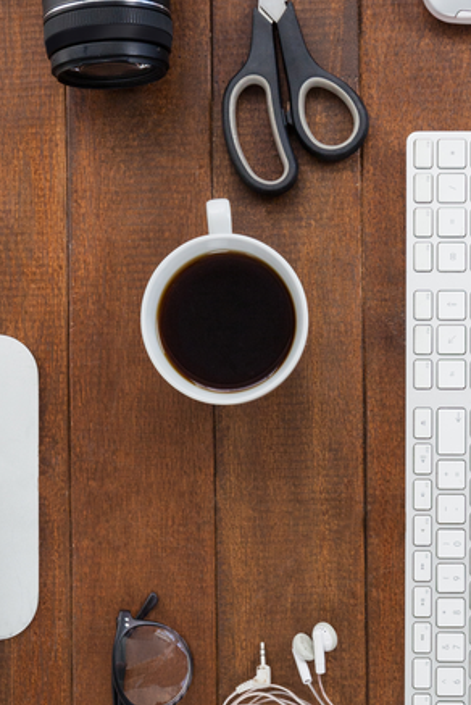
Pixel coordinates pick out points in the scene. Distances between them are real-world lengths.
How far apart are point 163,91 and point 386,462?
0.34 metres

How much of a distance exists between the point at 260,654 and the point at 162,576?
100 millimetres

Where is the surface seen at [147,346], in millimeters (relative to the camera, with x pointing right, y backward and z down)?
(-61, -707, -2)

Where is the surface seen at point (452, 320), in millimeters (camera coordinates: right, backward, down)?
(159, -756, -21)

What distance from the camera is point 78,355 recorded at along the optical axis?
0.82 meters

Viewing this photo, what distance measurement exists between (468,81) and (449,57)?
0.02 metres

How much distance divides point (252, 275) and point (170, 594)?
26cm

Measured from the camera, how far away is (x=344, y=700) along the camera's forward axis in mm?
766

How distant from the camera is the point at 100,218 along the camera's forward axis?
2.74ft

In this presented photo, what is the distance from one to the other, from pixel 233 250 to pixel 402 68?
222 millimetres

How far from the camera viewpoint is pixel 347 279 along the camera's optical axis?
0.81m

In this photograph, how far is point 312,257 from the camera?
2.68ft

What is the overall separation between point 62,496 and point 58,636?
0.37ft

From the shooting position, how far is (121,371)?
0.82 metres

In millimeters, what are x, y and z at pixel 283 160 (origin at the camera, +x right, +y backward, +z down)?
(36, -816, -145)

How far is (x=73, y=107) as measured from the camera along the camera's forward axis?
845 mm

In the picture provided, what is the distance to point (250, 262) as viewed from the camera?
0.73 m

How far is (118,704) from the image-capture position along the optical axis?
0.76 metres
